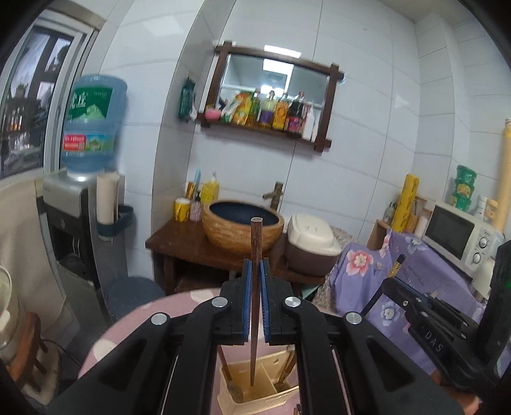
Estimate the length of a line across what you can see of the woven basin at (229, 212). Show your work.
Real span ≈ 33.8 cm
Edges: (202, 220), (279, 235)
Span in the image = √((279 - 202)² + (235 - 220)²) = 78 px
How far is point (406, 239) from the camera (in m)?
0.84
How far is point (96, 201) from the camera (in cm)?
52.7
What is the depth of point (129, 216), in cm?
68.5
